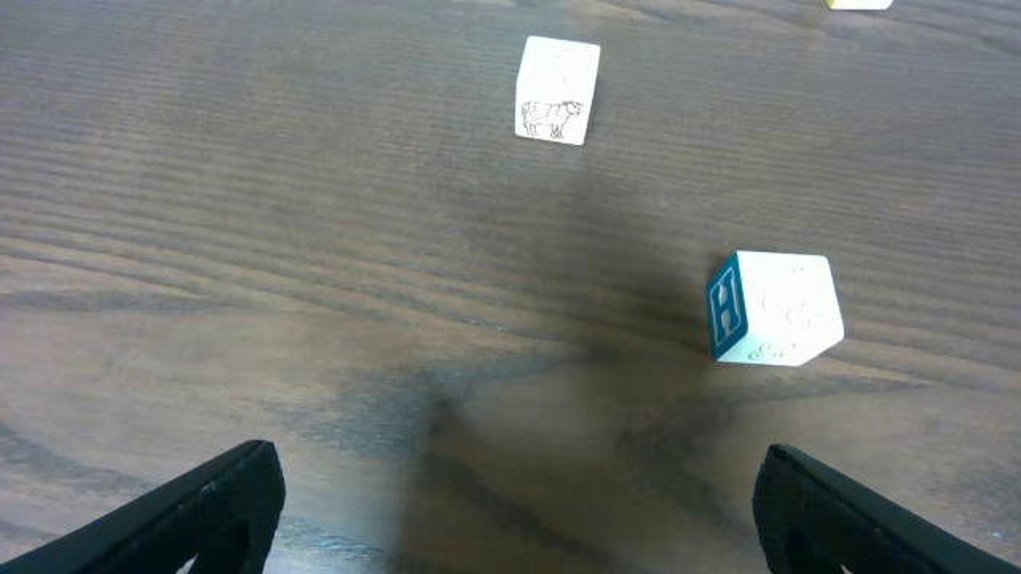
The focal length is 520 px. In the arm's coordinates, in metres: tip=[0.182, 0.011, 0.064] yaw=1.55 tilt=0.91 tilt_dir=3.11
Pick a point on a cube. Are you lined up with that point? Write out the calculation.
Cube: pixel (771, 294)
Where the gripper would land if lowered vertically: (504, 502)
Offset right in the picture ≈ 0.084 m
Offset up in the picture ≈ 0.060 m
Picture right, in the arm's axes = (cos(yaw), sin(yaw)) = (cos(1.55), sin(1.55)) = (0.021, 1.000)
Picture up, in the arm's axes = (-sin(yaw), cos(yaw)) = (-1.000, 0.021)
Move = offset right × picture right + offset up × picture up = 0.084 × (0.021, 1.000) + 0.060 × (-1.000, 0.021) = (-0.058, 0.085) m
New position = tip + move = (0.182, 0.011) + (-0.058, 0.085) = (0.124, 0.096) m
Length of the move = √((-0.058)² + 0.085²) = 0.103 m
Lined up (within 0.02 m)? 0.103 ≥ 0.02, so no
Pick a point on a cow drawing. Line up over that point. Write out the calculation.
Cow drawing: pixel (540, 114)
Where the gripper would land if lowered vertically: (504, 502)
Offset right in the picture ≈ 0.011 m
Offset up in the picture ≈ 0.146 m
Picture right, in the arm's axes = (cos(yaw), sin(yaw)) = (cos(1.55), sin(1.55)) = (0.021, 1.000)
Picture up, in the arm's axes = (-sin(yaw), cos(yaw)) = (-1.000, 0.021)
Move = offset right × picture right + offset up × picture up = 0.011 × (0.021, 1.000) + 0.146 × (-1.000, 0.021) = (-0.146, 0.014) m
New position = tip + move = (0.182, 0.011) + (-0.146, 0.014) = (0.036, 0.025) m
Length of the move = √((-0.146)² + 0.014²) = 0.147 m
Lined up before the move (within 0.02 m)? 0.147 ≥ 0.02, so no
